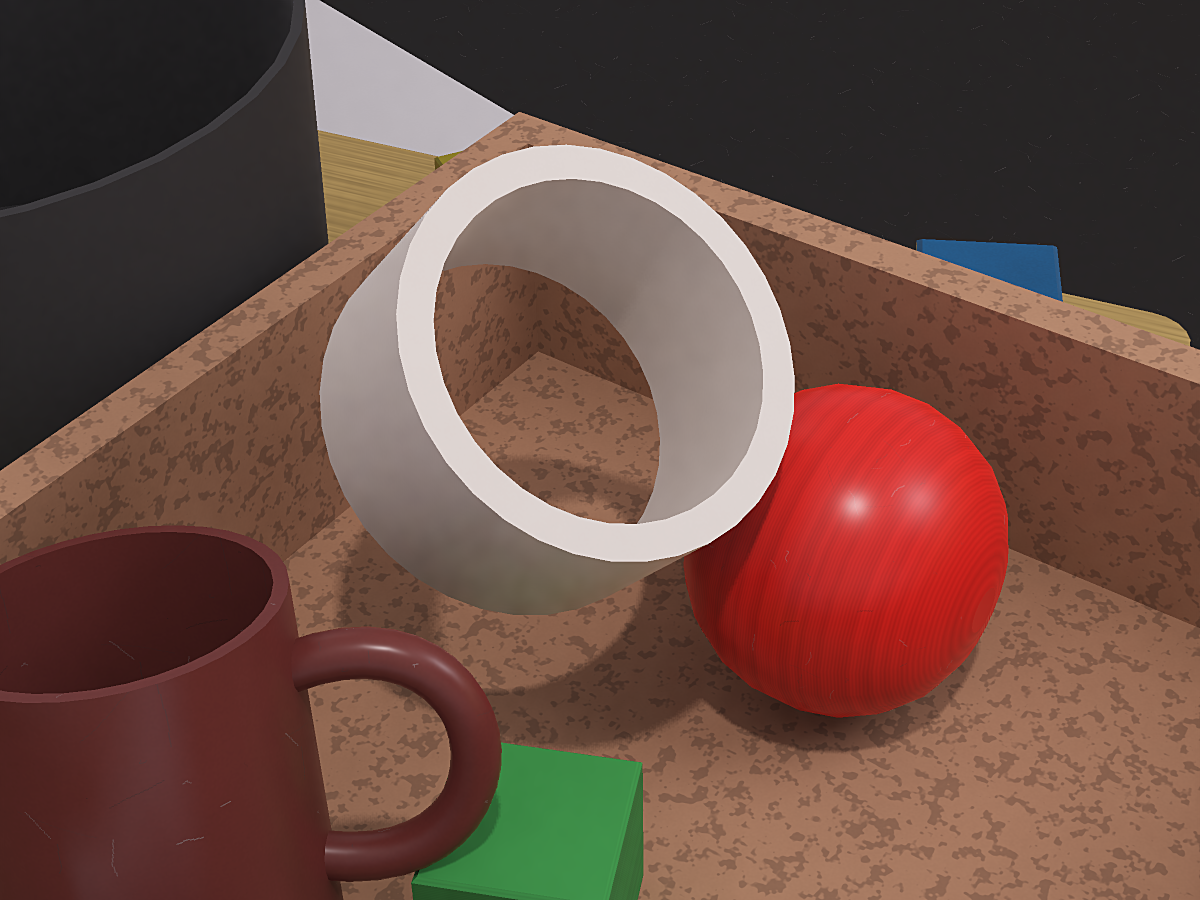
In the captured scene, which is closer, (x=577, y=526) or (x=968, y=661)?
(x=577, y=526)

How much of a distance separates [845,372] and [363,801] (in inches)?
6.70

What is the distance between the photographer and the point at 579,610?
0.50m

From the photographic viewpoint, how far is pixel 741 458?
1.356 ft

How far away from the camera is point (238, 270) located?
1.646 ft

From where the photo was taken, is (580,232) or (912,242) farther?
(912,242)

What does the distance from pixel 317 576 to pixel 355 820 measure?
8.4 cm

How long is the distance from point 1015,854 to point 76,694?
0.707ft

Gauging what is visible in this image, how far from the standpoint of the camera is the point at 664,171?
53.0 centimetres

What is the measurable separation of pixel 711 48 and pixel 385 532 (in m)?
2.35

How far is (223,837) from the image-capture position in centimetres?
35.7

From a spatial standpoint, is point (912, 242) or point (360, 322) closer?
point (360, 322)

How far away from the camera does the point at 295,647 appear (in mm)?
369

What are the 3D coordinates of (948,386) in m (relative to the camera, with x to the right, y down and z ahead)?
(0.089, -0.016, 0.500)

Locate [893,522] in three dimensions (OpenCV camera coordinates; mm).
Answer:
(64, 16, 423)

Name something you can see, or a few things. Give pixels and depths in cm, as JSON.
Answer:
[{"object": "mug", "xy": [201, 731], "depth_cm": 34.8}]

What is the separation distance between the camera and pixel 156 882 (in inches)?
13.95

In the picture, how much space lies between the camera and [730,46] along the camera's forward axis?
2690 millimetres
